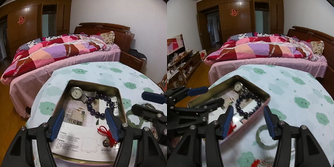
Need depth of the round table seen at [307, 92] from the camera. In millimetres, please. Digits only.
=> 259
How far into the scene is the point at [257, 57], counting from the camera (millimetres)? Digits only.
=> 857
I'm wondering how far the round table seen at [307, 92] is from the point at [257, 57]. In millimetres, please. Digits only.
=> 700
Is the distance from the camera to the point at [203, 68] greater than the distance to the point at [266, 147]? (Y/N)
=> Y.
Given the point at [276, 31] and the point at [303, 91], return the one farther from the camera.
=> point at [276, 31]
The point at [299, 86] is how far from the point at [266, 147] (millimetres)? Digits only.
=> 263
